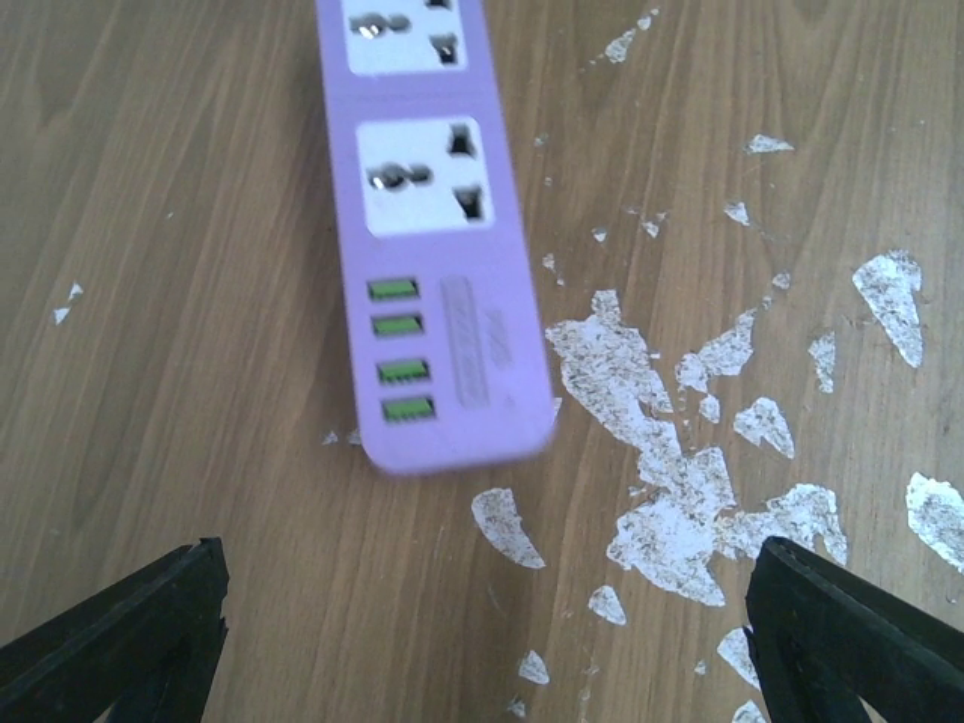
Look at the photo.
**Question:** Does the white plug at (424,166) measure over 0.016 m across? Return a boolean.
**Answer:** true

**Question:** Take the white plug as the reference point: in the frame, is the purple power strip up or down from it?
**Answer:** down

